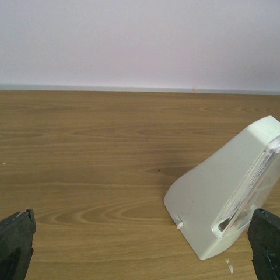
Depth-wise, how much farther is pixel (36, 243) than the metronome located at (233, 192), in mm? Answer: 64 mm
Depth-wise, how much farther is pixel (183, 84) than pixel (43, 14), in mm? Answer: 169 mm
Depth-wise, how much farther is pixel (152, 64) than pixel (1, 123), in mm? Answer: 101 mm
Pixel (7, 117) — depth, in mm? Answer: 434 mm
